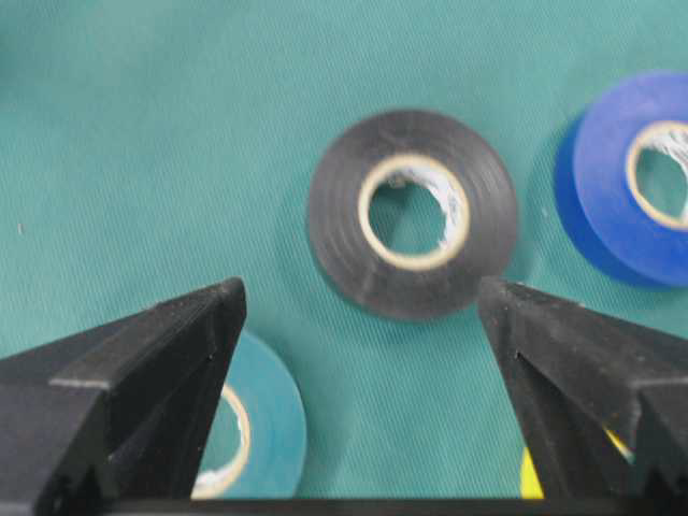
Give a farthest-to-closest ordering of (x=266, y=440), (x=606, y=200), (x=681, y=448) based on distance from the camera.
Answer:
(x=606, y=200), (x=266, y=440), (x=681, y=448)

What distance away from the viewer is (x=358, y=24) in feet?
0.838

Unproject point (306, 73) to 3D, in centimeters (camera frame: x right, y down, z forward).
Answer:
(-1.2, -7.0, 25.1)

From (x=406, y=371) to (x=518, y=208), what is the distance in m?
0.071

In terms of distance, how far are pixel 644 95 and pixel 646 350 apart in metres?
0.175

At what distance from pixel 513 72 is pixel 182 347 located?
19.1cm

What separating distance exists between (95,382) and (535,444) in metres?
0.076

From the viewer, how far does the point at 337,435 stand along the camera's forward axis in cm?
23.3

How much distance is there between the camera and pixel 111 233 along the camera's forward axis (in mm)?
236

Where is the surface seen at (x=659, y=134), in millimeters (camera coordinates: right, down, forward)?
(112, -47, 244)

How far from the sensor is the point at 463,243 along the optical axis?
0.755 ft

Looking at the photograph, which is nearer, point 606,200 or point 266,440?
point 266,440

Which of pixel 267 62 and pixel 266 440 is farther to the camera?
pixel 267 62

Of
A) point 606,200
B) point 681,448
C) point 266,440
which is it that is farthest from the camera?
point 606,200

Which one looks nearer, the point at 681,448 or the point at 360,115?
the point at 681,448

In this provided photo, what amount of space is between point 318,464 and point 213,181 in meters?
0.103

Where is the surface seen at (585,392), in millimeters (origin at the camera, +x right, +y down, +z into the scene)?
(35, 18, 99)

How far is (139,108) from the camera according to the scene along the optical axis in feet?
0.797

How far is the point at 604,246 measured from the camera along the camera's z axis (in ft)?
0.767

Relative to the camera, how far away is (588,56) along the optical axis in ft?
0.861

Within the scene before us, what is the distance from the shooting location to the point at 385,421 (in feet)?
0.773

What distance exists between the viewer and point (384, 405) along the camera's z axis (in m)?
0.236

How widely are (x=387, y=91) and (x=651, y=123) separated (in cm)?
9.2
